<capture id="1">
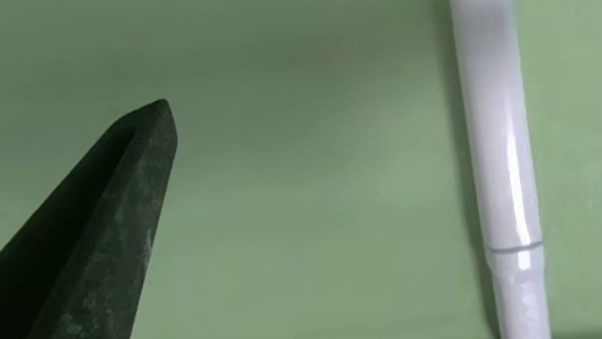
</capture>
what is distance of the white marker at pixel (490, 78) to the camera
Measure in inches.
7.0 inches.
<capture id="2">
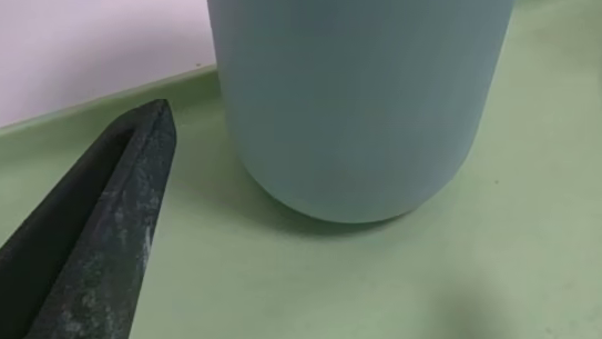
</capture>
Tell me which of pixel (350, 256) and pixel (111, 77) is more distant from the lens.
Pixel (111, 77).
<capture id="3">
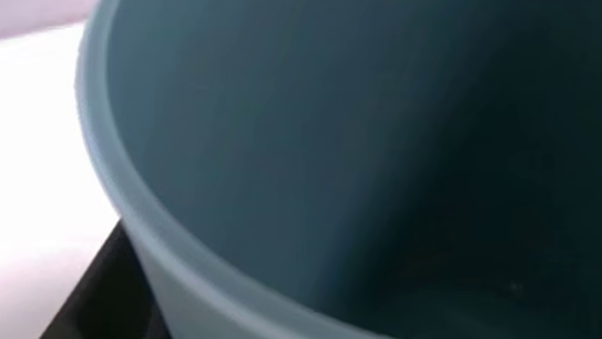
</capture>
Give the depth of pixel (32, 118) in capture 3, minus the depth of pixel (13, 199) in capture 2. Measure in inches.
2.6 inches.
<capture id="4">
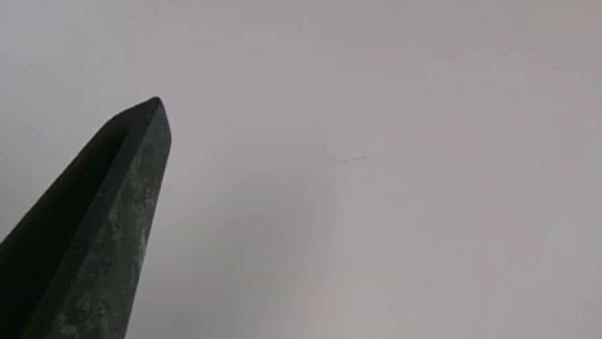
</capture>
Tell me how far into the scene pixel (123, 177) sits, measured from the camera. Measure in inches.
4.1 inches.
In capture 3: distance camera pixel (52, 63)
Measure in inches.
11.2 inches.
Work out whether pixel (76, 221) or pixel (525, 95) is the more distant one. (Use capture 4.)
Pixel (525, 95).
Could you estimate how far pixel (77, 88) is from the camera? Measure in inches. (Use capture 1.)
7.8 inches.
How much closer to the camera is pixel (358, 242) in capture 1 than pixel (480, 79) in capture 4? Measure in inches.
4.4 inches.
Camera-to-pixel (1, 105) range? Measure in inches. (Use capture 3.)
10.6 inches.
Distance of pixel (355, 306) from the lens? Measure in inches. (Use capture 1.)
8.3 inches.
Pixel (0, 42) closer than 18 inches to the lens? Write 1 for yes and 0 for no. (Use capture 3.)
1
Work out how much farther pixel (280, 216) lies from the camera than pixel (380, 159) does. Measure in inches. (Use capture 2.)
1.4 inches.
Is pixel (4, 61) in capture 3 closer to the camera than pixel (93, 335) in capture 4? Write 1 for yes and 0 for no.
0
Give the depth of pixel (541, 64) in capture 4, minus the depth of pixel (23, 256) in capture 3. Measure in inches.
3.5 inches.
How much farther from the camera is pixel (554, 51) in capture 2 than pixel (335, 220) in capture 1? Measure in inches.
1.4 inches.
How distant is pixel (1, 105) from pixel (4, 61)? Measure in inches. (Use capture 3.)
0.8 inches.
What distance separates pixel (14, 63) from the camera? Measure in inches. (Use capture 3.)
11.1 inches.
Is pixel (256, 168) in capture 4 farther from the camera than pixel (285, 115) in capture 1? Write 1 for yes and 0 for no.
1
